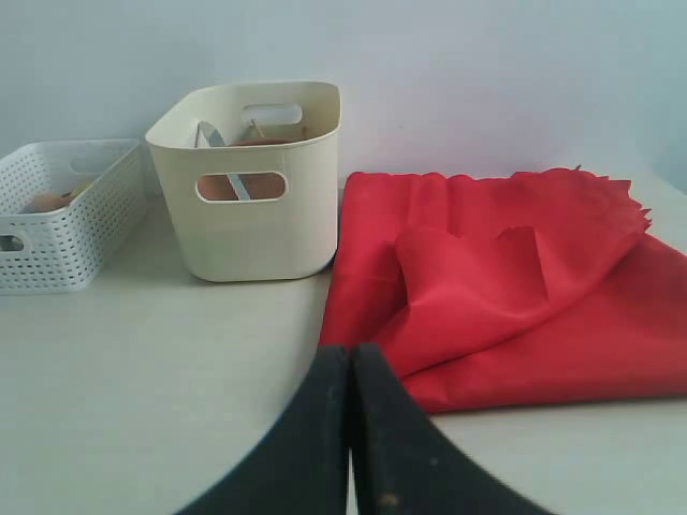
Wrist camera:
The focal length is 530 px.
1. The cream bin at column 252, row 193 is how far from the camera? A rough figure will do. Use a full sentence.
The distance from the camera to the cream bin at column 252, row 193 comes out to 20 inches.
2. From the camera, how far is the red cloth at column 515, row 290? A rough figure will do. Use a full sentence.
The red cloth at column 515, row 290 is at a depth of 17 inches.
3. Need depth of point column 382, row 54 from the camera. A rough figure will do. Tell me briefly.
The depth of point column 382, row 54 is 25 inches.
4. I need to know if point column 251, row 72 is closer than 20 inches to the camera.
no
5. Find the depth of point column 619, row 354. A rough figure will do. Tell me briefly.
The depth of point column 619, row 354 is 15 inches.
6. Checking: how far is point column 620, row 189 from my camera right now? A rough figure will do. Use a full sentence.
The range from the camera to point column 620, row 189 is 23 inches.
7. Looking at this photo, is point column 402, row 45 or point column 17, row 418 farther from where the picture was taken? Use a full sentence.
Of point column 402, row 45 and point column 17, row 418, the one with the larger depth is point column 402, row 45.
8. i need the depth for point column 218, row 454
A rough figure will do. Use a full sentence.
The camera sees point column 218, row 454 at a depth of 13 inches.
